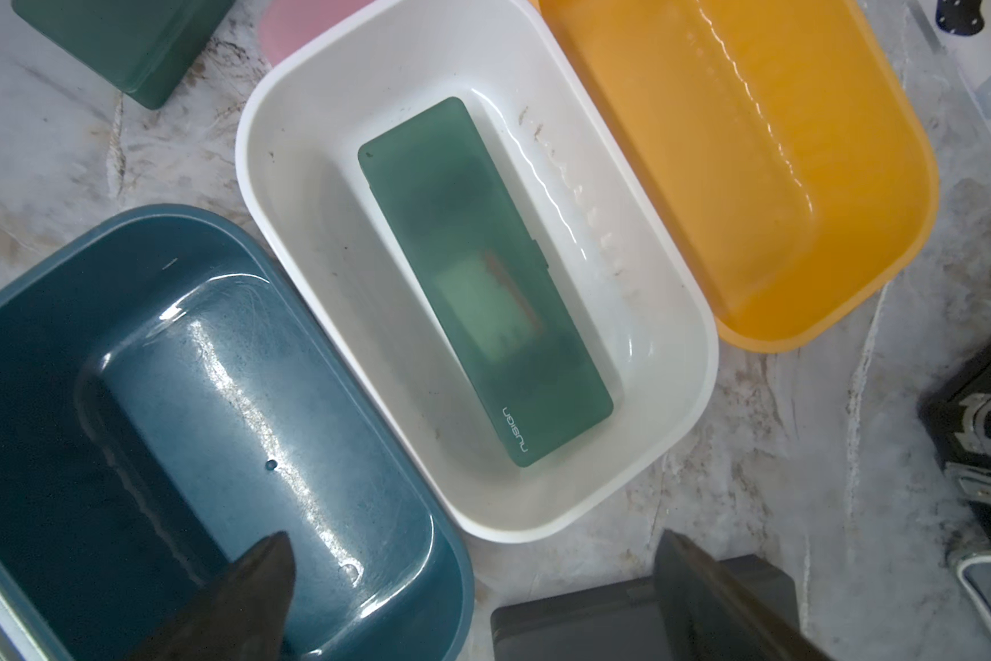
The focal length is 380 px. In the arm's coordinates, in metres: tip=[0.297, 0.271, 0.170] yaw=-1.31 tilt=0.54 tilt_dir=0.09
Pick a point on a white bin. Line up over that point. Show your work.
White bin: pixel (421, 49)
Where the gripper would land: (455, 441)
Gap right in the image ≈ -0.021 m
Gap up in the image ≈ 0.201 m
Image right, in the arm's axes = (cos(yaw), sin(yaw)) = (cos(-1.31), sin(-1.31)) = (0.258, -0.966)
Image up, in the arm's axes = (-sin(yaw), cos(yaw)) = (0.966, 0.258)
Move = gap right × image right + gap up × image up = -0.021 × (0.258, -0.966) + 0.201 × (0.966, 0.258) = (0.189, 0.072) m
New position = tip + move = (0.297, 0.271) + (0.189, 0.072) = (0.486, 0.343) m
Length of the move = √(0.189² + 0.072²) = 0.202 m
Lined up before the move (within 0.02 m)? 0.202 ≥ 0.02, so no
